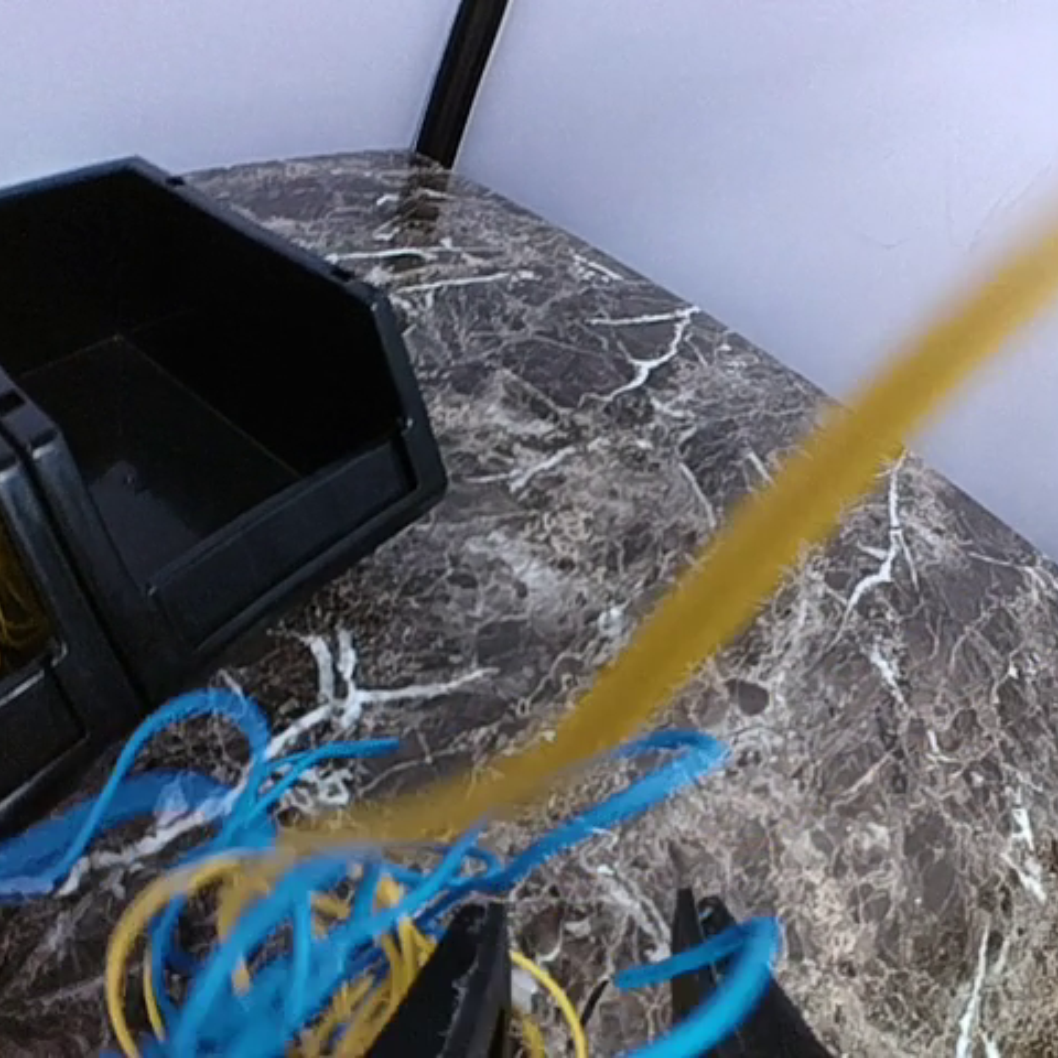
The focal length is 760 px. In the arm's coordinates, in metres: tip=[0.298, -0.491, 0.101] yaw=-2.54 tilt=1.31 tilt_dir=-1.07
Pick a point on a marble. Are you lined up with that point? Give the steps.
Marble: pixel (937, 794)
Where the gripper would land if lowered straight down: (457, 1042)
Offset right in the image ≈ 0.174 m
Offset up in the image ≈ 0.093 m
Image right, in the arm's axes = (cos(yaw), sin(yaw)) = (cos(-2.54), sin(-2.54)) = (-0.824, -0.566)
Image up, in the arm's axes = (-sin(yaw), cos(yaw)) = (0.566, -0.824)
Move = offset right × image right + offset up × image up = 0.174 × (-0.824, -0.566) + 0.093 × (0.566, -0.824) = (-0.091, -0.175) m
Target = tip + move = (0.298, -0.491) + (-0.091, -0.175) = (0.207, -0.666) m
Length of the move = √((-0.091)² + (-0.175)²) = 0.197 m
Lined up (within 0.02 m)? 0.197 ≥ 0.02, so no
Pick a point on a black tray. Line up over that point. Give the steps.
Black tray: pixel (203, 391)
Where the gripper would land if lowered straight down: (457, 1042)
Offset right in the image ≈ -0.126 m
Offset up in the image ≈ 0.199 m
Image right, in the arm's axes = (cos(yaw), sin(yaw)) = (cos(-2.54), sin(-2.54)) = (-0.824, -0.566)
Image up, in the arm's axes = (-sin(yaw), cos(yaw)) = (0.566, -0.824)
Move = offset right × image right + offset up × image up = -0.126 × (-0.824, -0.566) + 0.199 × (0.566, -0.824) = (0.216, -0.093) m
Target = tip + move = (0.298, -0.491) + (0.216, -0.093) = (0.514, -0.584) m
Length of the move = √(0.216² + (-0.093)²) = 0.235 m
Lined up before the move (within 0.02 m)? 0.235 ≥ 0.02, so no
